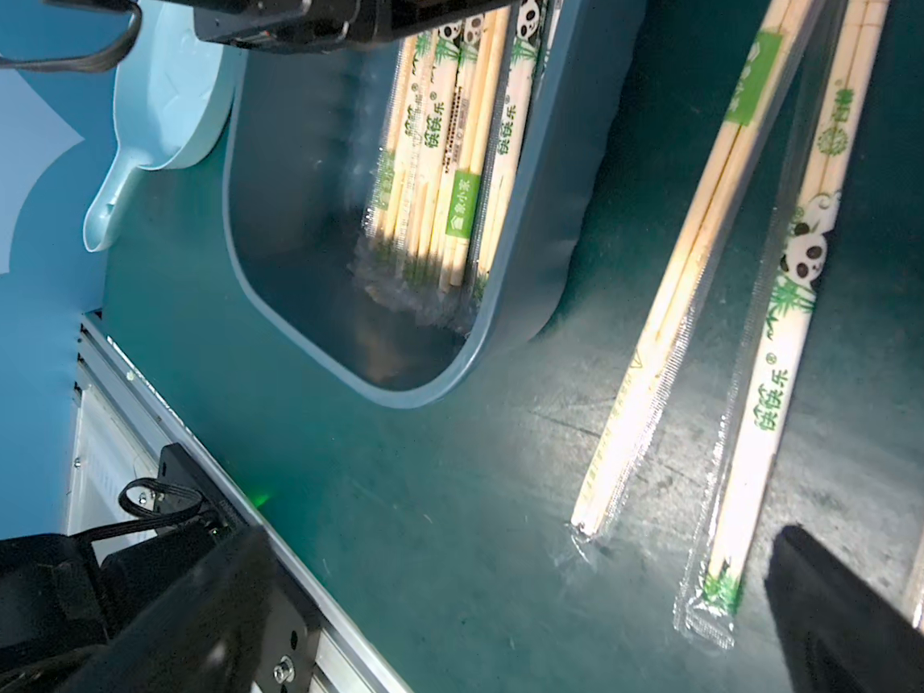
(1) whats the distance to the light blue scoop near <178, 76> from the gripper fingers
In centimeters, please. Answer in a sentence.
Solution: Measured at the fingertips, my distance to the light blue scoop near <178, 76> is 44.5 cm.
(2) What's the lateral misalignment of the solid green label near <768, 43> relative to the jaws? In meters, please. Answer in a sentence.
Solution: To be in line with the solid green label near <768, 43>, the fingertips should slide 0.081 m right.
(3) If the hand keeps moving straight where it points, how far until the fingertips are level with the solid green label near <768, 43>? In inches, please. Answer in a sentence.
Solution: For the fingertips to be even with the solid green label near <768, 43>, the arm must advance 4.8 in.
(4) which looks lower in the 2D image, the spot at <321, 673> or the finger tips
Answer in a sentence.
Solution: The spot at <321, 673> is lower in the 2D image.
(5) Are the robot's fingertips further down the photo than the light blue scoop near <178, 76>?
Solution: Yes.
